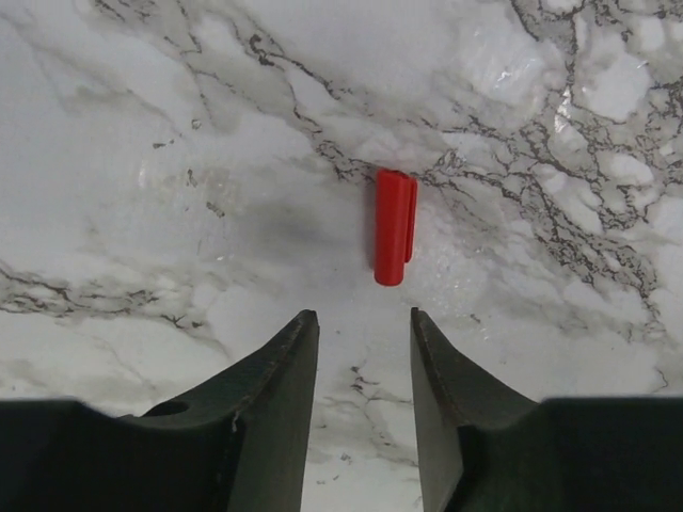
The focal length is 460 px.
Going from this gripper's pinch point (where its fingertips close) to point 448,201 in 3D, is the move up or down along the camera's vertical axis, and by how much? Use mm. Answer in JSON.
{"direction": "up", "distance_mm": 40}

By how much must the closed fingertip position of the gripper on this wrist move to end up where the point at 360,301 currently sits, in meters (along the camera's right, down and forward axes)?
(0.000, -0.003, 0.031)

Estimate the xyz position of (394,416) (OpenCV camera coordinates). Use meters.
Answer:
(0.024, 0.073, 0.208)

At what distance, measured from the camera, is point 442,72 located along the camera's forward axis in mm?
144

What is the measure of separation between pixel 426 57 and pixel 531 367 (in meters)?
0.140

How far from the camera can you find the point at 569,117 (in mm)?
153

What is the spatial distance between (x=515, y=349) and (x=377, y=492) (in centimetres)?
10.3

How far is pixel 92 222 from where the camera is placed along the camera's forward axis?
16.0 centimetres

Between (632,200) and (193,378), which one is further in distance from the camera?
(193,378)

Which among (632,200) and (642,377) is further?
(642,377)

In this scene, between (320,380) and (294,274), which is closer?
(294,274)

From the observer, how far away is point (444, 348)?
104 millimetres

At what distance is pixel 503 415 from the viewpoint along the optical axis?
0.066 m

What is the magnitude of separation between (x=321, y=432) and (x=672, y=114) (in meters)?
0.190

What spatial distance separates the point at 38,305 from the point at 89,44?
0.092 m

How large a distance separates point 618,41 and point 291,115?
109mm

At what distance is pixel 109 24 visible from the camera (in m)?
0.135

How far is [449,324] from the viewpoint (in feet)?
0.615

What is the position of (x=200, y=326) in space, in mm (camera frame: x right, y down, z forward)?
(-53, 27, 180)

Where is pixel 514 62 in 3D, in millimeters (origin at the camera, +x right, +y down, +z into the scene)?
(56, -62, 144)

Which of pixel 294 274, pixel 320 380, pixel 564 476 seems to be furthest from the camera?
pixel 320 380

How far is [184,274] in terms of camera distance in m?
0.170

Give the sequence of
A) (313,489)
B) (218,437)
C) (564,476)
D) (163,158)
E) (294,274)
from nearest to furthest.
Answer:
(564,476) → (218,437) → (163,158) → (294,274) → (313,489)

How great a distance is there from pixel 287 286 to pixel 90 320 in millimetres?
72

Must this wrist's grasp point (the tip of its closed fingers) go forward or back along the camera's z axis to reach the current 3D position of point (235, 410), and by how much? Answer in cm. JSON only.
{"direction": "back", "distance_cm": 7.8}

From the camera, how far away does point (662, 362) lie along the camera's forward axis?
8.09 inches

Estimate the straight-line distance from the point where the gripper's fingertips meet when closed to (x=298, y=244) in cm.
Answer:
3.8
